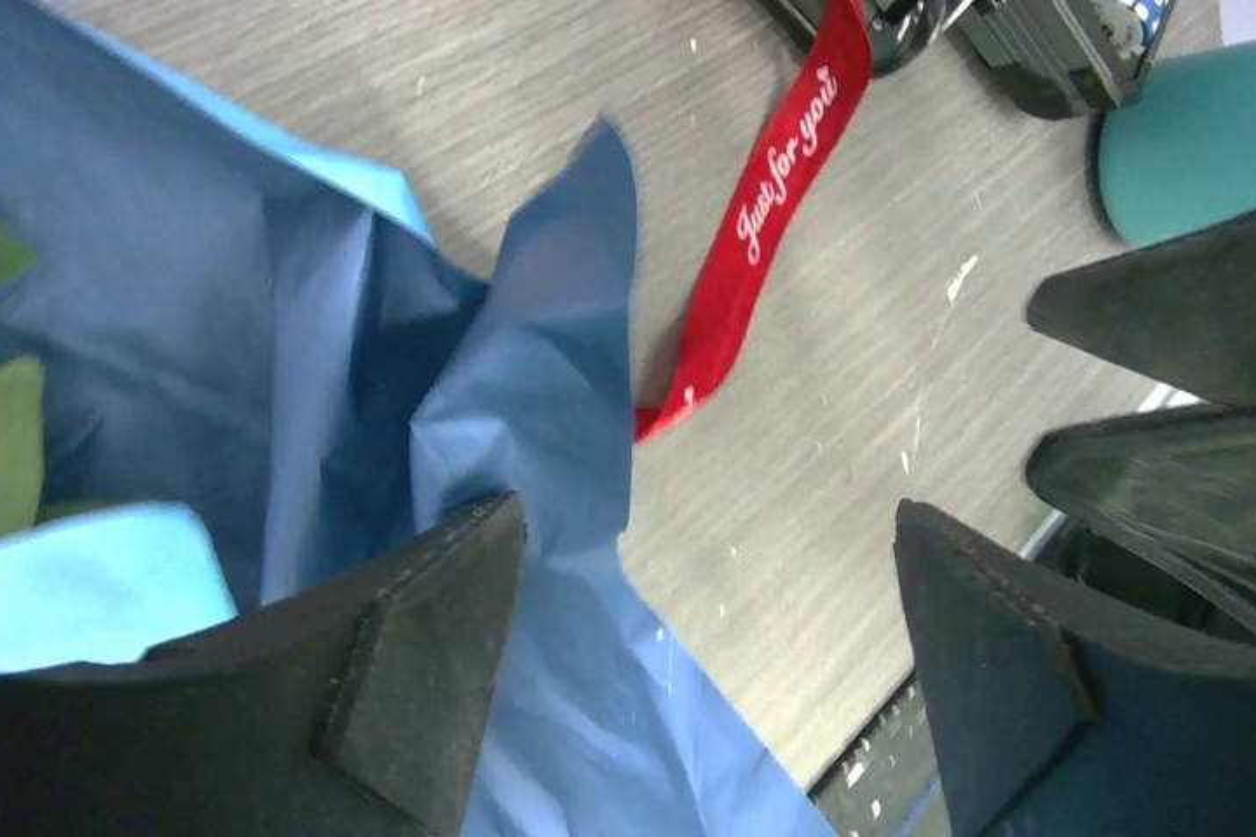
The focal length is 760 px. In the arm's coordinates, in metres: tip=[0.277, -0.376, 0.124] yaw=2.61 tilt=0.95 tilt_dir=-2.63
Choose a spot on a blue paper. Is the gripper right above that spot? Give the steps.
Blue paper: pixel (302, 384)
Going straight down, the gripper lands at: (513, 452)
Offset right in the image ≈ -0.059 m
Offset up in the image ≈ 0.023 m
Image right, in the arm's axes = (cos(yaw), sin(yaw)) = (cos(2.61), sin(2.61)) = (-0.862, 0.507)
Image up, in the arm's axes = (-sin(yaw), cos(yaw)) = (-0.507, -0.862)
Move = offset right * image right + offset up * image up = -0.059 * (-0.862, 0.507) + 0.023 * (-0.507, -0.862) = (0.039, -0.050) m
Target = tip + move = (0.277, -0.376) + (0.039, -0.050) = (0.316, -0.426) m
Length of the move = sqrt(0.039^2 + (-0.050)^2) = 0.063 m
Lined up (within 0.02 m)? 0.063 >= 0.02, so no
